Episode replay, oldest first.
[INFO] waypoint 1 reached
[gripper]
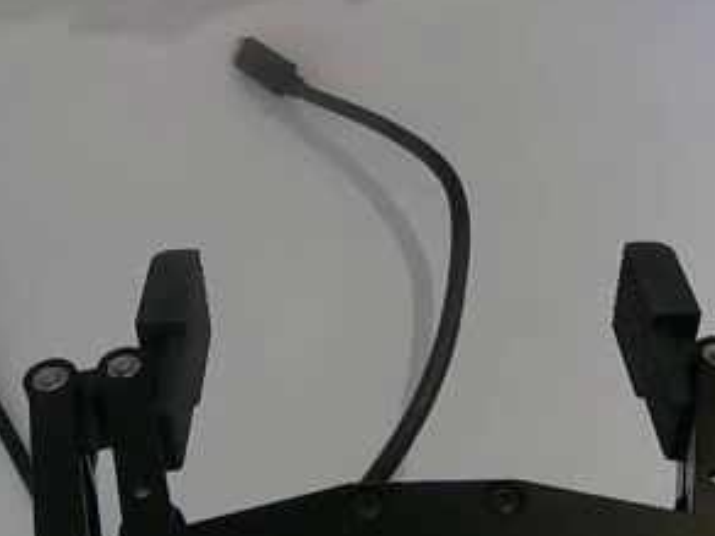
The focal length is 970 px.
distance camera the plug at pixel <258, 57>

approx. 13.6 inches

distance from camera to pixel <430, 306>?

approx. 11.2 inches

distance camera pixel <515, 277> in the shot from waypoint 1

approx. 11.2 inches

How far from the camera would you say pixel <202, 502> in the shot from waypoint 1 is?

approx. 10.5 inches

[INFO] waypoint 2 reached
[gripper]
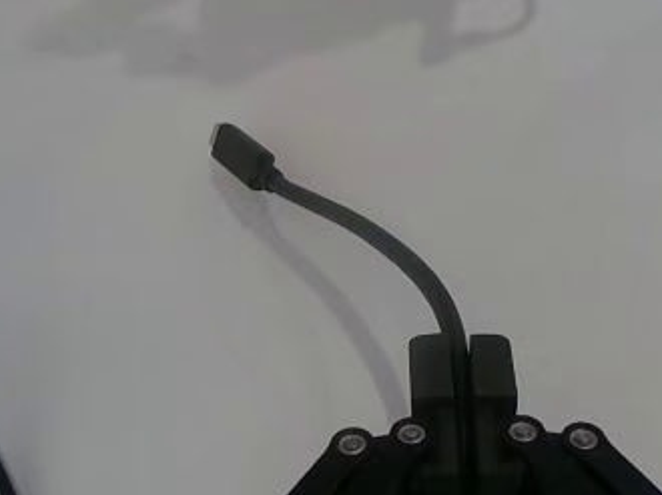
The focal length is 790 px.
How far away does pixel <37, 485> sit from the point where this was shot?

approx. 8.7 inches

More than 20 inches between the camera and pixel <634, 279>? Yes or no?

no

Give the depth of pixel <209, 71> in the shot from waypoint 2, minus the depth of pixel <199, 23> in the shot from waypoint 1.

-2.7 inches

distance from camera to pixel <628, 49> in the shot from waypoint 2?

approx. 10.4 inches

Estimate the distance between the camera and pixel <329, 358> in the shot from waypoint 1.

approx. 11.1 inches

